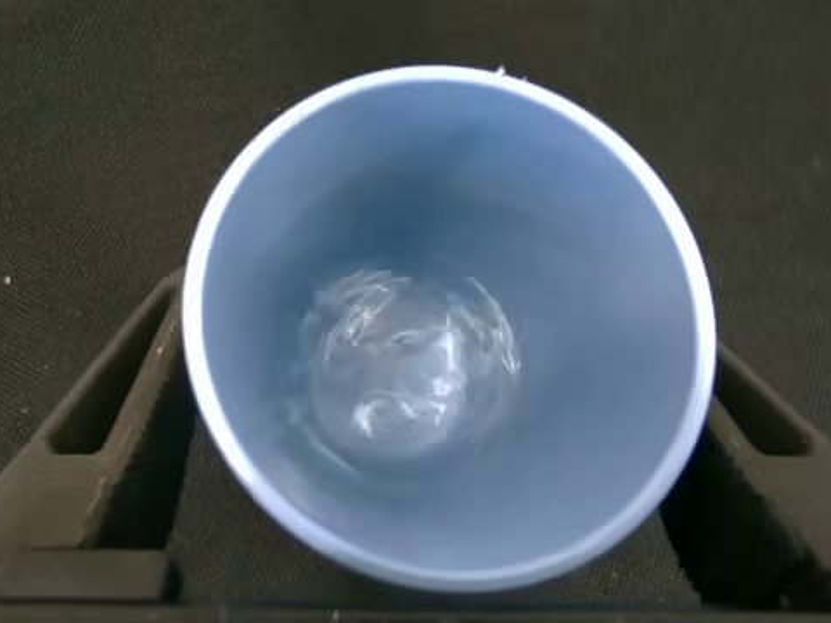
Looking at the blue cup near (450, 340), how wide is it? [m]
Roughly 0.073 metres
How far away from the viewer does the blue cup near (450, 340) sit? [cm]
Roughly 13.5 centimetres
